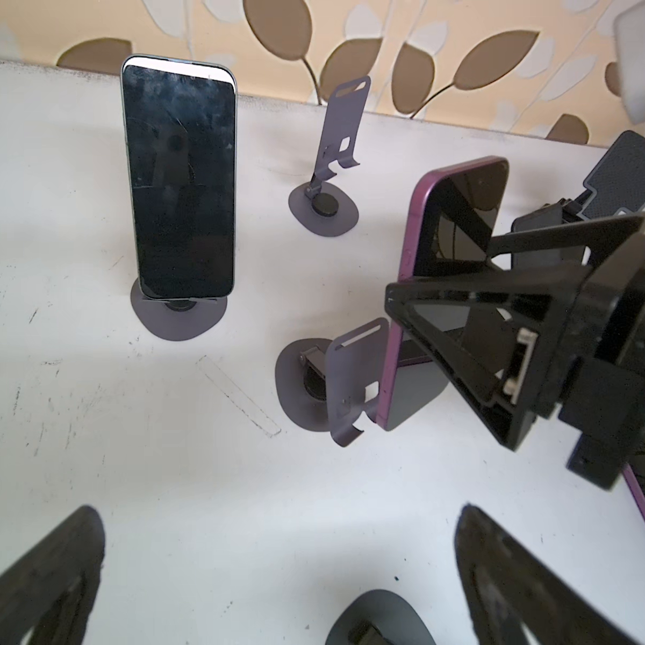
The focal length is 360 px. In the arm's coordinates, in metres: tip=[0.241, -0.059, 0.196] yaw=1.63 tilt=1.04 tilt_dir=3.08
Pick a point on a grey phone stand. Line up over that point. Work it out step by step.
Grey phone stand: pixel (350, 379)
Where the gripper would land: (221, 553)
Offset right in the image ≈ 0.080 m
Offset up in the image ≈ 0.099 m
Image right, in the arm's axes = (cos(yaw), sin(yaw)) = (cos(1.63), sin(1.63)) = (-0.059, 0.998)
Image up, in the arm's axes = (-sin(yaw), cos(yaw)) = (-0.998, -0.059)
Move = offset right · image right + offset up · image up = 0.080 · (-0.059, 0.998) + 0.099 · (-0.998, -0.059) = (-0.104, 0.074) m
Goal = tip + move = (0.241, -0.059) + (-0.104, 0.074) = (0.137, 0.015) m
Length of the move = √((-0.104)² + 0.074²) = 0.128 m
Lined up before the move (within 0.02 m)? 0.128 ≥ 0.02, so no
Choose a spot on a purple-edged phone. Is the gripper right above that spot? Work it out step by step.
Purple-edged phone: pixel (453, 223)
Where the gripper would land: (221, 553)
Offset right in the image ≈ 0.086 m
Offset up in the image ≈ 0.121 m
Image right, in the arm's axes = (cos(yaw), sin(yaw)) = (cos(1.63), sin(1.63)) = (-0.059, 0.998)
Image up, in the arm's axes = (-sin(yaw), cos(yaw)) = (-0.998, -0.059)
Move = offset right · image right + offset up · image up = 0.086 · (-0.059, 0.998) + 0.121 · (-0.998, -0.059) = (-0.126, 0.079) m
Goal = tip + move = (0.241, -0.059) + (-0.126, 0.079) = (0.115, 0.020) m
Length of the move = √((-0.126)² + 0.079²) = 0.149 m
Lined up (within 0.02 m)? 0.149 ≥ 0.02, so no
